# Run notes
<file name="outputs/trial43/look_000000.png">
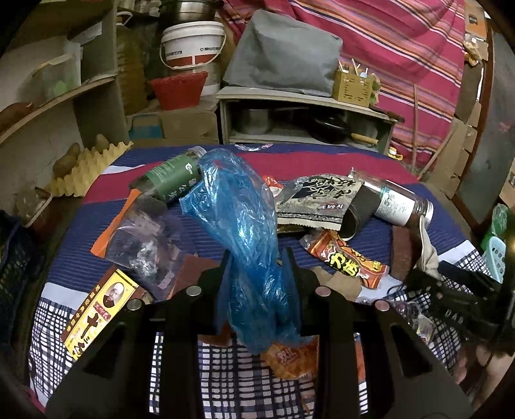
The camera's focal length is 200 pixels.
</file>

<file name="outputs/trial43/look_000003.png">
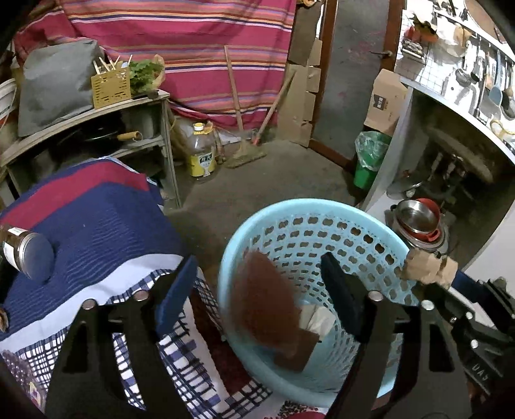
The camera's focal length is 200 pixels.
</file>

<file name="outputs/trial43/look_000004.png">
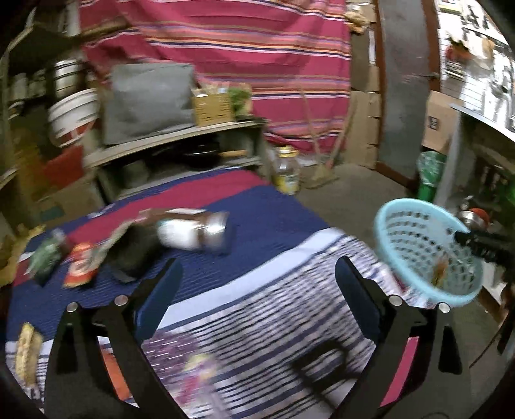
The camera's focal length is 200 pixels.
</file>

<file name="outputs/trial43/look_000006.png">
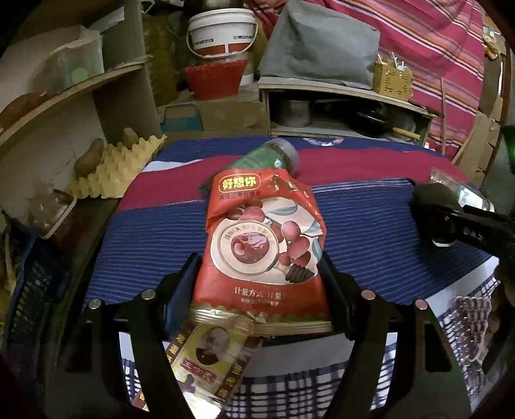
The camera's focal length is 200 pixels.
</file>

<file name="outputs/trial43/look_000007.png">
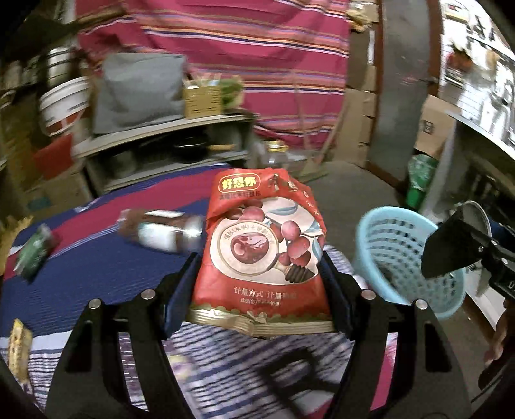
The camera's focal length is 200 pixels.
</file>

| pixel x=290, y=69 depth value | 113.6 cm. |
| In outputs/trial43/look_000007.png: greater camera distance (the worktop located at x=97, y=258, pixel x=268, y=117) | Pixel x=268, y=117. |
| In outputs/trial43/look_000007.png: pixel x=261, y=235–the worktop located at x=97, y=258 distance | 31.5 cm. |
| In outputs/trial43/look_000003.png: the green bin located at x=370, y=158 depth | 83.5 cm. |
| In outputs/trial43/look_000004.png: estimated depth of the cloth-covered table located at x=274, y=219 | 31.9 cm. |
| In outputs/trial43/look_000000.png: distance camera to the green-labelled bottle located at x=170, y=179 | 25.3 cm. |
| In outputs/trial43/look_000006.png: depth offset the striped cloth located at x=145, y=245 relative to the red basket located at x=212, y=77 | -32.9 cm. |
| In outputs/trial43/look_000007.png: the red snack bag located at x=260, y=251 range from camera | 10.2 cm. |
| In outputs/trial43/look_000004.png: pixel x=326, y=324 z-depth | 17.2 cm. |
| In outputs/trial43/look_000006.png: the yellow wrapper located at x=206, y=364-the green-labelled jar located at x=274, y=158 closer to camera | The yellow wrapper. |
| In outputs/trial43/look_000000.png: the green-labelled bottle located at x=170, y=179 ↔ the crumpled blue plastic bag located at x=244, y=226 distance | 18.5 cm. |
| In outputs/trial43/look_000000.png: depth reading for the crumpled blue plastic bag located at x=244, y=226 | 11.3 cm. |
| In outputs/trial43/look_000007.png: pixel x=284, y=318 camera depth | 8.4 cm. |
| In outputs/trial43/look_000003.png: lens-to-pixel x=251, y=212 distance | 99.8 cm. |
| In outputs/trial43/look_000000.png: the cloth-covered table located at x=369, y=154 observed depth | 40.5 cm. |
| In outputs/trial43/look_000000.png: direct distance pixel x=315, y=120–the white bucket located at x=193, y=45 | 62.7 cm. |
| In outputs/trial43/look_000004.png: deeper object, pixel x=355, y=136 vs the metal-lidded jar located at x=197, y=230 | Pixel x=355, y=136. |
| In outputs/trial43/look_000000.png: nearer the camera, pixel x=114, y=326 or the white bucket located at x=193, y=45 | Pixel x=114, y=326. |
